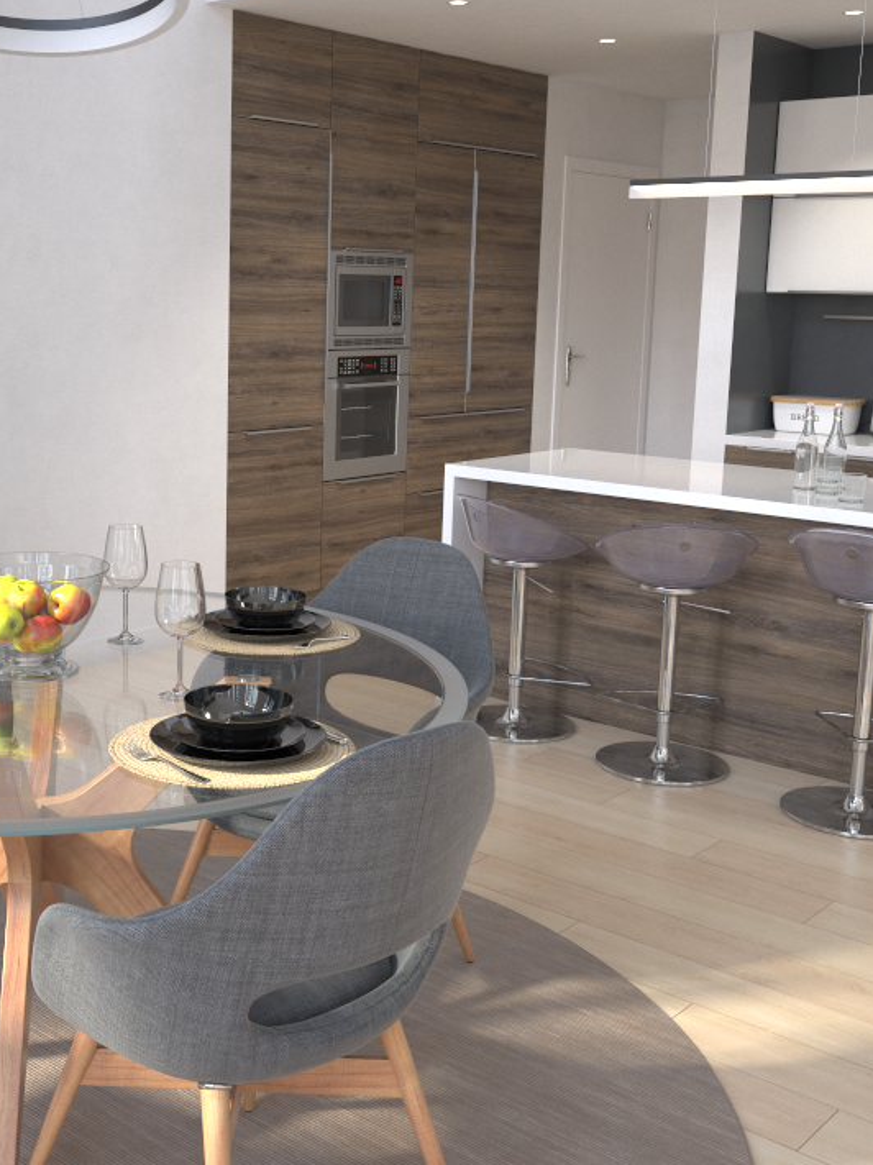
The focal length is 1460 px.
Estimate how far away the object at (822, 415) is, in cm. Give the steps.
Edge pixels: (772, 413), (860, 418)
True size ≈ 38.4 cm
Apparent size = √((860 − 772)² + (418 − 413)²) = 88 px
Distance = focal length × true size / apparent size = 1460 × 38.4 / 88 = 637.1 cm
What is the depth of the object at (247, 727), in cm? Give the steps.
Edge pixels: (152, 728), (322, 728)
True size ≈ 24.8 cm
Apparent size = 322 − 152 = 170 px
Distance = focal length × true size / apparent size = 1460 × 24.8 / 170 = 213.0 cm
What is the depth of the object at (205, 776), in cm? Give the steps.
Edge pixels: (109, 744), (353, 751)
True size ≈ 35.8 cm
Apparent size = √((353 − 109)² + (751 − 744)²) = 244 px
Distance = focal length × true size / apparent size = 1460 × 35.8 / 244 = 214.2 cm
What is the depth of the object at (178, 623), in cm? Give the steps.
Edge pixels: (180, 560), (180, 702)
True size ≈ 23.1 cm
Apparent size = 702 − 560 = 142 px
Distance = focal length × true size / apparent size = 1460 × 23.1 / 142 = 237.5 cm
